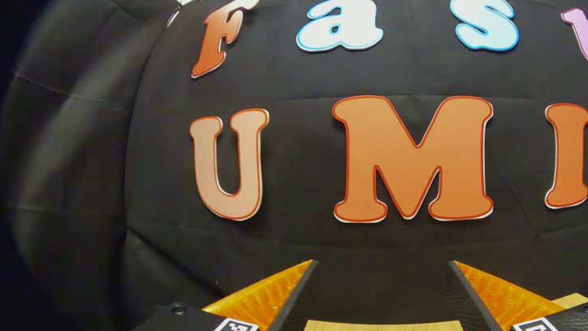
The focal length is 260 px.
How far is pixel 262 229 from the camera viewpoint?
20.44 inches

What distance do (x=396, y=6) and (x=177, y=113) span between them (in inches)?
22.93

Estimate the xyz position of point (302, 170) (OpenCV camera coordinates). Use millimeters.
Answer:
(15, 11, 481)

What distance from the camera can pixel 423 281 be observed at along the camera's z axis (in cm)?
39.8

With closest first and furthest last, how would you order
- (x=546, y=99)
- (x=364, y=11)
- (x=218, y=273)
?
1. (x=546, y=99)
2. (x=364, y=11)
3. (x=218, y=273)

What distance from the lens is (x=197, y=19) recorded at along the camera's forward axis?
0.606 m

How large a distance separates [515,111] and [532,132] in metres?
0.057

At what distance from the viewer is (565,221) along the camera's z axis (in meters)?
0.270

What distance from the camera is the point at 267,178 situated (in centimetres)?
50.7

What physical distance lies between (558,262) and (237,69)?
0.851 metres

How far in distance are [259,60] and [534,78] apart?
1.871ft

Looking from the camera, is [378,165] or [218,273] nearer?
[378,165]

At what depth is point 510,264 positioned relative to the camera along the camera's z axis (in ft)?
1.058

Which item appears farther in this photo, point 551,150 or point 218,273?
point 218,273

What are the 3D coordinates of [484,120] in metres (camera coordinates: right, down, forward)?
(0.317, -0.088, 0.339)

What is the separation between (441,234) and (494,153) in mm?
191

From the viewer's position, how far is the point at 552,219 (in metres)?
0.285

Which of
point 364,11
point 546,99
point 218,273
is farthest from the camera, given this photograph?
point 218,273

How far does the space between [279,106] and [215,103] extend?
6.67 inches

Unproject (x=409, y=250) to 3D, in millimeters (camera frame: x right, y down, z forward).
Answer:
(198, 181, 407)

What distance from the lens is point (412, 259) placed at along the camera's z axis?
0.405 metres

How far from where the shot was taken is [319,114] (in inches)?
18.28
